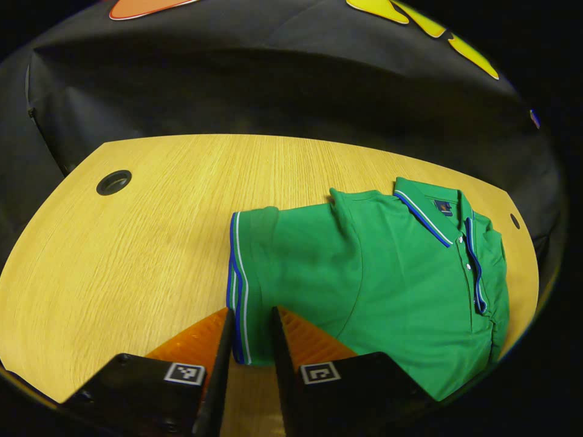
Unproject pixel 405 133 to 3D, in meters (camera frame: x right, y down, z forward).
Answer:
(0.213, -0.169, 0.276)

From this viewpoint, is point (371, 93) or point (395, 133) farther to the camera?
point (395, 133)

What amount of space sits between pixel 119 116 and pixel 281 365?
43.7 cm

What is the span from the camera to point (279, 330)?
0.10 m

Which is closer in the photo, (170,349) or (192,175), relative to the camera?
(170,349)

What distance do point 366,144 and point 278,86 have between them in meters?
0.18

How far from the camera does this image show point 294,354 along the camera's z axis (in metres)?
0.07

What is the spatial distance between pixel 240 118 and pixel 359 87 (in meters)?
0.19

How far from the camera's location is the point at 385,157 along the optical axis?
0.970ft

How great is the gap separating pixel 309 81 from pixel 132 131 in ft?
1.04

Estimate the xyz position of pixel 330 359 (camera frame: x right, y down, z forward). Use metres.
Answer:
(0.023, 0.077, 0.070)

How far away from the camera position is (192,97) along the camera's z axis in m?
0.21

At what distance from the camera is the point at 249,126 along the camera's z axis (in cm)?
26.9

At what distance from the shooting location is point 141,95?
7.12 inches

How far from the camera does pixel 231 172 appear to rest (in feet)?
0.70

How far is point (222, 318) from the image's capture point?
10.7 centimetres

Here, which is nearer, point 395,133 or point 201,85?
point 201,85
